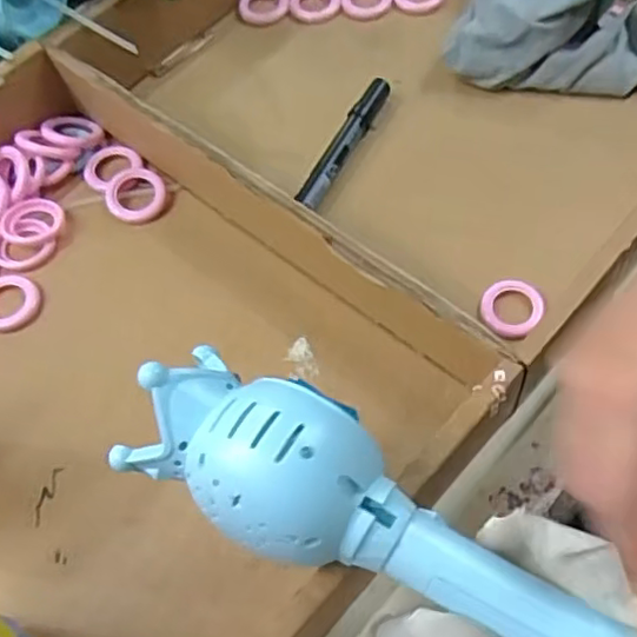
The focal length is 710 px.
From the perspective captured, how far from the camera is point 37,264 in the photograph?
481 mm

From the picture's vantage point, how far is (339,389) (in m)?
0.407

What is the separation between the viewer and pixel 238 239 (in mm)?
472

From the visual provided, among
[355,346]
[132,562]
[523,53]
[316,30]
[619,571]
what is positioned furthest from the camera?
[316,30]

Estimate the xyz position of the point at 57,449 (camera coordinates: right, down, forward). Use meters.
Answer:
(-0.138, 0.076, 0.413)

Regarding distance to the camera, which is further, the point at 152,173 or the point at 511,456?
the point at 152,173

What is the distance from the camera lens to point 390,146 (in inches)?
19.23

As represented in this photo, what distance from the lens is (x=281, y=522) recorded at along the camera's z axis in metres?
0.263

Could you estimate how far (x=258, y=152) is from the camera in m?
0.516

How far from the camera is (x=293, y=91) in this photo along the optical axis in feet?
1.747

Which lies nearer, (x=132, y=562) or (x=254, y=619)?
(x=254, y=619)

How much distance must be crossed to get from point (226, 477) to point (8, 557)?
179 millimetres

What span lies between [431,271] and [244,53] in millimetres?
235

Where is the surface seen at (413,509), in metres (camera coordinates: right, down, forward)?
(0.040, 0.079, 0.280)

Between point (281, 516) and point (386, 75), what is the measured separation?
36.5 centimetres

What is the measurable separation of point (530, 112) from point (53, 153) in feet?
1.024

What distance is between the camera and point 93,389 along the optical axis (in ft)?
1.415

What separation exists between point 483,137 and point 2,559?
1.262 feet

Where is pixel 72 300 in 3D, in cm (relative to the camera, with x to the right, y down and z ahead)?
(-14.1, -0.5, 46.5)

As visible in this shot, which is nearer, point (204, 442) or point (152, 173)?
point (204, 442)

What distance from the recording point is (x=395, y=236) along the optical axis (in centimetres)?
44.6

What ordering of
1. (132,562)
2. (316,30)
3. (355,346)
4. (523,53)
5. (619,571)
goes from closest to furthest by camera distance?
(619,571) → (132,562) → (355,346) → (523,53) → (316,30)

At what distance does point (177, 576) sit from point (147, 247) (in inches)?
8.39
